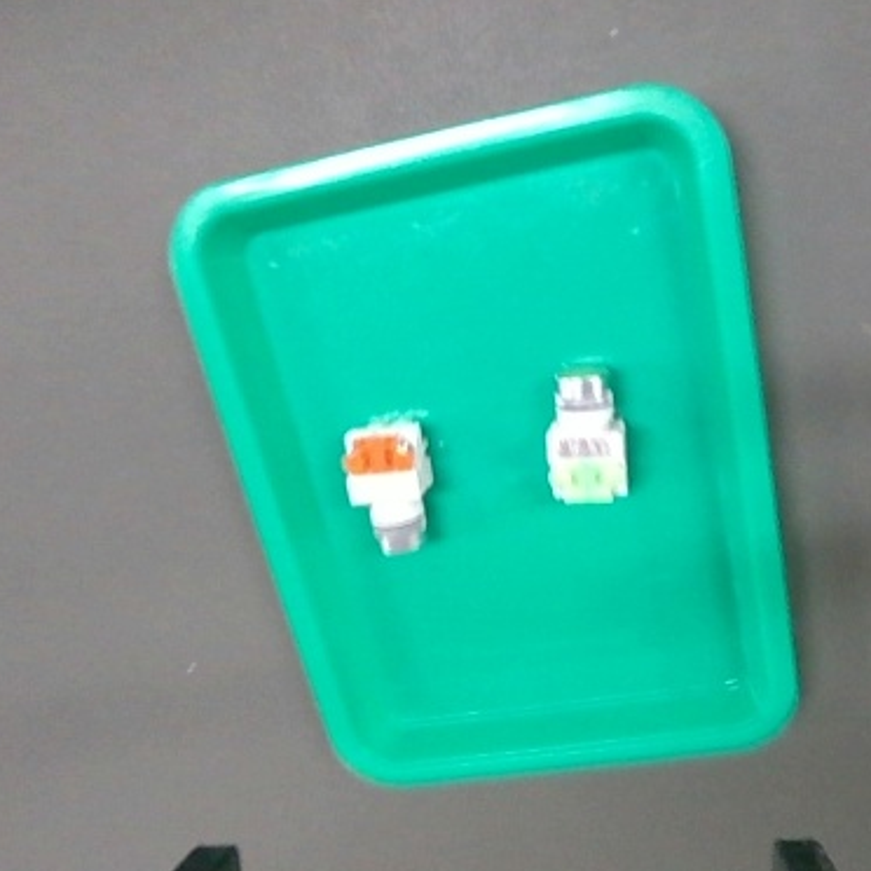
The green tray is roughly 26.1 cm across.
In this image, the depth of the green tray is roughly 44.5 cm.
